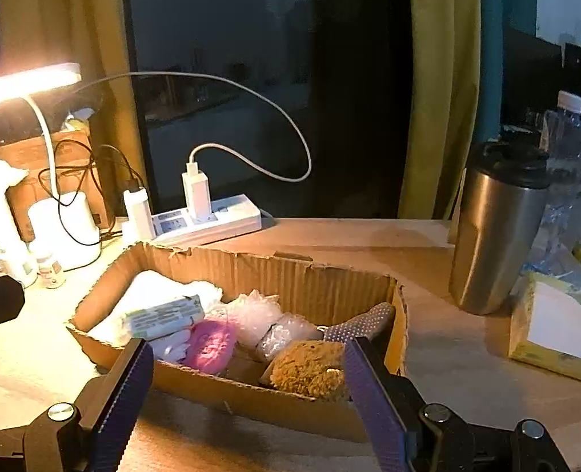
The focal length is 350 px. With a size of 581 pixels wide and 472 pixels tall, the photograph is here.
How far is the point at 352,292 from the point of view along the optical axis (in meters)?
0.302

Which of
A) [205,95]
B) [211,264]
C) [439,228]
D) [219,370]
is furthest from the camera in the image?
[205,95]

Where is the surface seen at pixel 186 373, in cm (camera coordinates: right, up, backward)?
(-6.7, -9.0, -21.1)

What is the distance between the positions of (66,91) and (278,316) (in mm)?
489

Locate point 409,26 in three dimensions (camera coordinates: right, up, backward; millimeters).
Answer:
(332, 553, -778)

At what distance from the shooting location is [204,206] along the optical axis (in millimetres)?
466

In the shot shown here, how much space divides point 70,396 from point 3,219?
0.898 ft

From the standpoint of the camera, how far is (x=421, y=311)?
347mm

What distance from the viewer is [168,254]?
336 millimetres

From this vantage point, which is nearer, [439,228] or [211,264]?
[211,264]

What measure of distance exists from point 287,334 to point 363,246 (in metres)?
0.214

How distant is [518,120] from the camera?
3.769 feet

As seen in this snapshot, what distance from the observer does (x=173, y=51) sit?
67.2cm

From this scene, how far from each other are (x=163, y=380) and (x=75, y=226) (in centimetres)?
29.6

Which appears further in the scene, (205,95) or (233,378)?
(205,95)

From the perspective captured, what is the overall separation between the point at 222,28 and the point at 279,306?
706mm

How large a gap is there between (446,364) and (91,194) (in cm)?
50.6

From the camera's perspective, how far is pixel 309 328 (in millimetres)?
284

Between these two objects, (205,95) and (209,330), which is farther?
(205,95)

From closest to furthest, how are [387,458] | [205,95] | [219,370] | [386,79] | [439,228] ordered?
[387,458]
[219,370]
[439,228]
[205,95]
[386,79]

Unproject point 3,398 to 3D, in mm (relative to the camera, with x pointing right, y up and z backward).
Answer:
(-271, -157, -226)

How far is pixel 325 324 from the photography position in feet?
1.053

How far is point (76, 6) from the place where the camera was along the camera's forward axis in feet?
1.399
